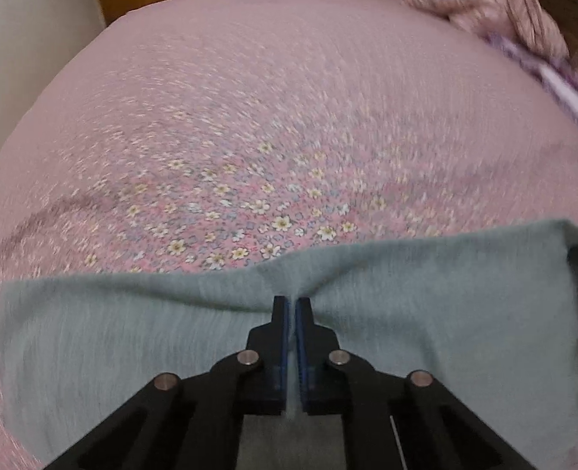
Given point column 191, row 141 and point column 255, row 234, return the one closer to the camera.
point column 255, row 234
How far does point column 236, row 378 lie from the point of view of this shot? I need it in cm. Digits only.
7.2
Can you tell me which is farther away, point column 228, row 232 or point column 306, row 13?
point column 306, row 13
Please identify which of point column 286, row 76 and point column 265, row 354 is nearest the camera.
point column 265, row 354
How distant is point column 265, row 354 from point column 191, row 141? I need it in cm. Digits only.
17.8
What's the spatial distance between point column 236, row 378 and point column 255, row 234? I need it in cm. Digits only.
9.7
